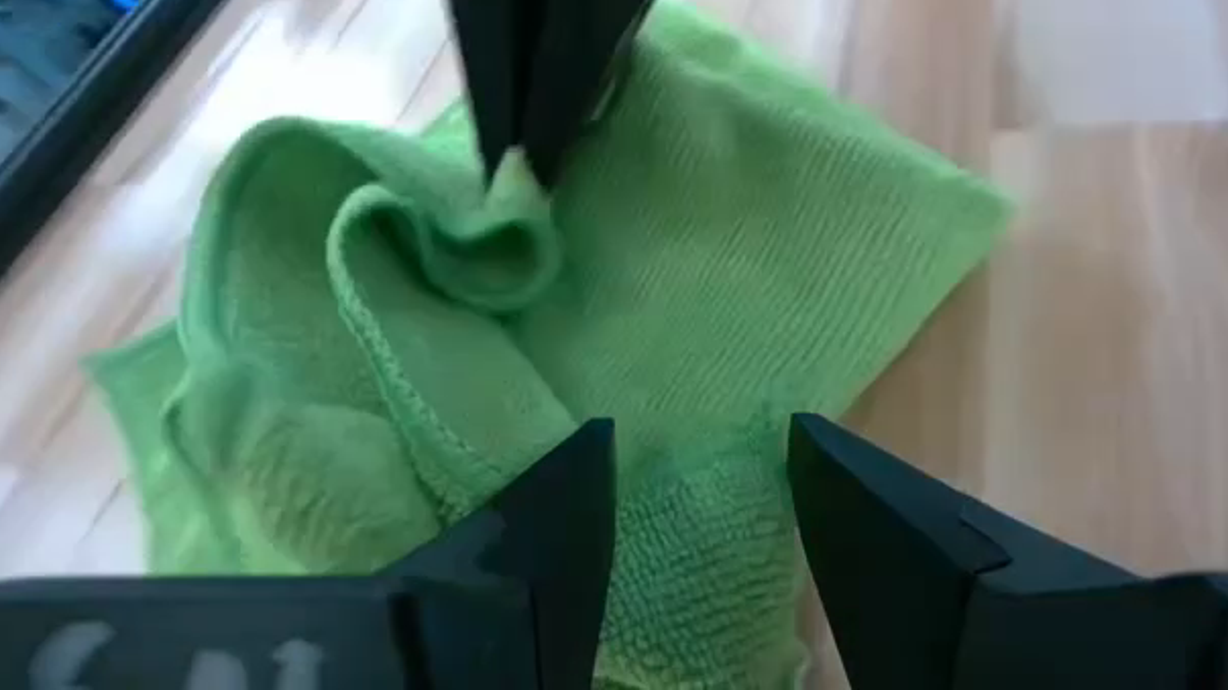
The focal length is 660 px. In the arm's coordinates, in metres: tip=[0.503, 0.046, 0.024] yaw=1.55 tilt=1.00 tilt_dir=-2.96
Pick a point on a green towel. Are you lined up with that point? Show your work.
Green towel: at (754, 263)
Where the gripper would land, going straight down: (708, 463)
Gap right in the picture ≈ 0.013 m
Gap up in the picture ≈ 0.042 m
Picture right, in the arm's axes = (cos(yaw), sin(yaw)) = (cos(1.55), sin(1.55)) = (0.021, 1.000)
Picture up, in the arm's axes = (-sin(yaw), cos(yaw)) = (-1.000, 0.021)
Move = gap right × picture right + gap up × picture up = 0.013 × (0.021, 1.000) + 0.042 × (-1.000, 0.021) = (-0.042, 0.014) m
New position = tip + move = (0.503, 0.046) + (-0.042, 0.014) = (0.461, 0.060) m
Distance to move = √((-0.042)² + 0.014²) = 0.044 m
Lined up (within 0.02 m)? 0.044 ≥ 0.02, so no
